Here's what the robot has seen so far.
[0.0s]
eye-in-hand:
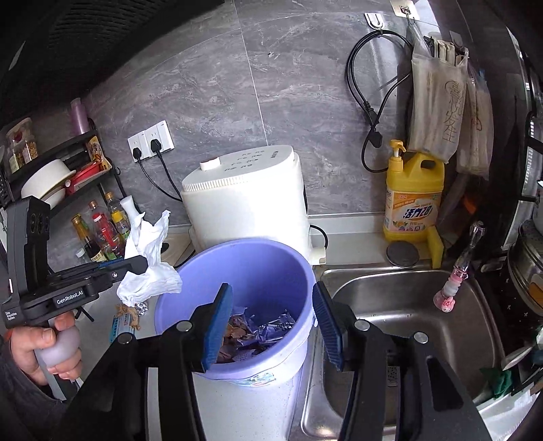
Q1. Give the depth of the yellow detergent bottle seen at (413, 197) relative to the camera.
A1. 37 cm

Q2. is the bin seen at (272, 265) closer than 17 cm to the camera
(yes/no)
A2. no

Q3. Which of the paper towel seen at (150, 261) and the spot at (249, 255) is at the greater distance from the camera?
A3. the spot at (249, 255)

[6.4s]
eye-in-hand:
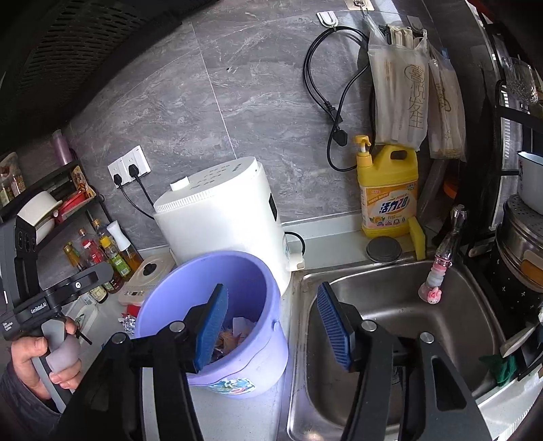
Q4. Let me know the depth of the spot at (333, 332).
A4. 9 cm

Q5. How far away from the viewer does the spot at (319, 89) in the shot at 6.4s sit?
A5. 36 cm

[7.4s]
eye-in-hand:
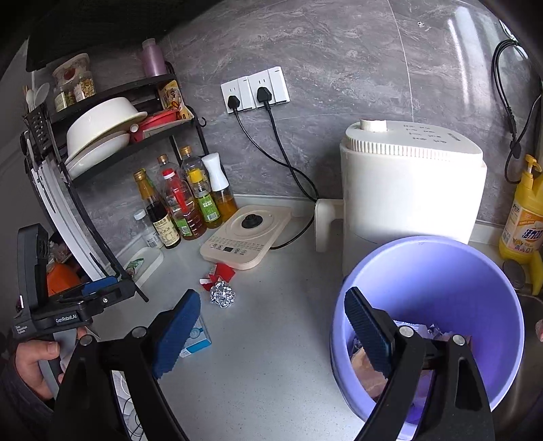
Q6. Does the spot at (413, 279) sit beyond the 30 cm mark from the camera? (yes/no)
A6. no

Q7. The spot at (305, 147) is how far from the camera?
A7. 45 cm

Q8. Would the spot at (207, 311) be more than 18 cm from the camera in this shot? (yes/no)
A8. yes

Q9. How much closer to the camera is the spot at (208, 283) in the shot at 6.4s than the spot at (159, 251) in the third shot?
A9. 23 cm

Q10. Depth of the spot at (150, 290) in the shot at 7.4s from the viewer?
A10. 45 cm

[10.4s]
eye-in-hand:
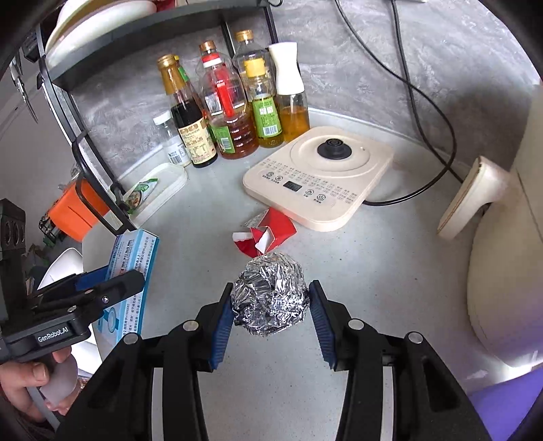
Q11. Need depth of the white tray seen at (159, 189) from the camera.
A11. 37 cm

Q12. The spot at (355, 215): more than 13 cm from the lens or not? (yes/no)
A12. yes

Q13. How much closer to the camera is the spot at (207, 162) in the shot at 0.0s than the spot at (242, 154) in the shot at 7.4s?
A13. 20 cm

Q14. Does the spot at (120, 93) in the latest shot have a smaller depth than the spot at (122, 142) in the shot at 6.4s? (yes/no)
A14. yes

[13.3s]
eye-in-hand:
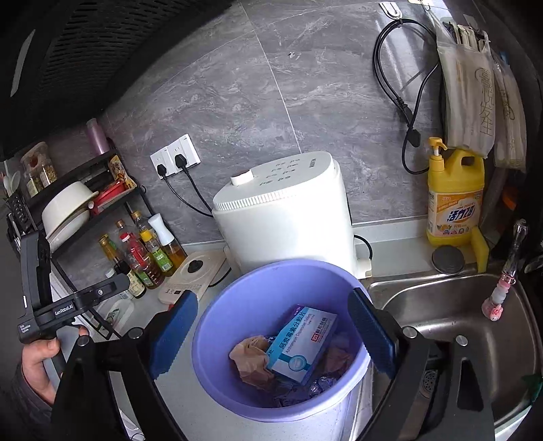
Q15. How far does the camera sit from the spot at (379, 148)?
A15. 37 cm

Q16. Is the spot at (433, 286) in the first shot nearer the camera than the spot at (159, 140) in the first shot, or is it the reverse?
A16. the spot at (433, 286) in the first shot

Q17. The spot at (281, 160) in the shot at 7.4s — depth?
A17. 51 cm

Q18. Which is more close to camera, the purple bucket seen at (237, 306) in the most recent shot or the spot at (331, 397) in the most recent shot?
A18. the spot at (331, 397) in the most recent shot

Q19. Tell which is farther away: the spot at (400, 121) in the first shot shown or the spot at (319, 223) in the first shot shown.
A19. the spot at (319, 223) in the first shot shown

